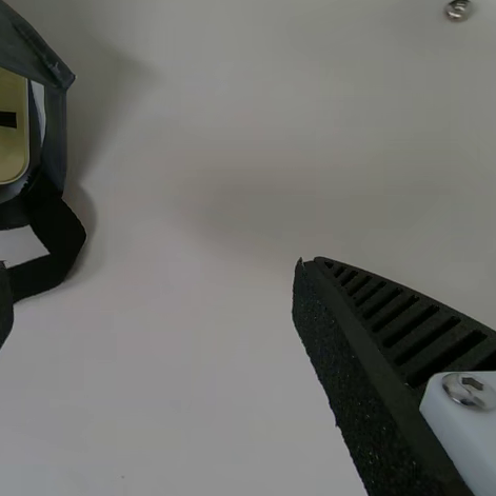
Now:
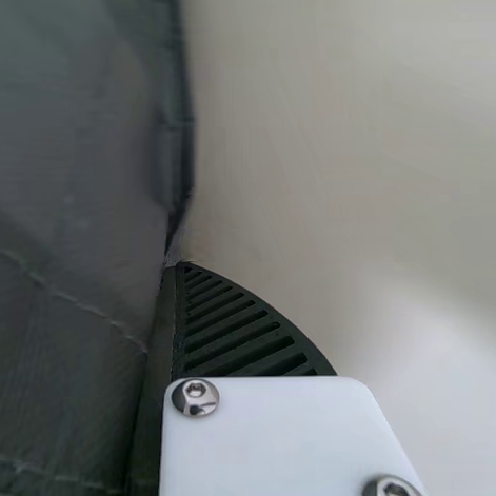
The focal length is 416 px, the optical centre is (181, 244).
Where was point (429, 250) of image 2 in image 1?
[133, 103]
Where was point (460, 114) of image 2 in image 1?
[151, 26]
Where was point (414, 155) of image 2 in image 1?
[127, 51]
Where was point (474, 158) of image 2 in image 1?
[156, 50]
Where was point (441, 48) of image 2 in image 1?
out of view
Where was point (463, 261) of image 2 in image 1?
[149, 106]
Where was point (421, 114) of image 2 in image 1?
[132, 27]
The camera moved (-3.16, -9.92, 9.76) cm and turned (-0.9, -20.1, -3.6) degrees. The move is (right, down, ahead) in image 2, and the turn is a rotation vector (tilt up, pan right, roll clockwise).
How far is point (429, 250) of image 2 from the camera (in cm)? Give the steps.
In image 1: (133, 103)
Lens distortion: small
Without the rotation = (133, 103) rotated by (0.9, 20.1, 3.6) degrees = (291, 94)
Disparity in y = 94 - 250 = -156 px
Pixels from centre = 94 - 244 = -150 px
Depth = (focal length * move down - pixels from centre * move ahead) / disparity = (416 * (-9.92) - (-150) * 9.76) / (-156) = (-4126.72 - (-1464)) / (-156) = -2662.72 / (-156) = 17.1 cm
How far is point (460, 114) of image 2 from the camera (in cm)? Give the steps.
In image 1: (151, 26)
Lens distortion: small
Without the rotation = (151, 26) rotated by (0.9, 20.1, 3.6) degrees = (315, 11)
Disparity in x = 315 - 460 = -145 px
Pixels from centre = 315 - 181 = 134 px
Depth = (focal length * move right - pixels from centre * move ahead) / disparity = (416 * (-3.16) - 134 * 9.76) / (-145) = (-1314.56 - 1307.84) / (-145) = -2622.4 / (-145) = 18.1 cm
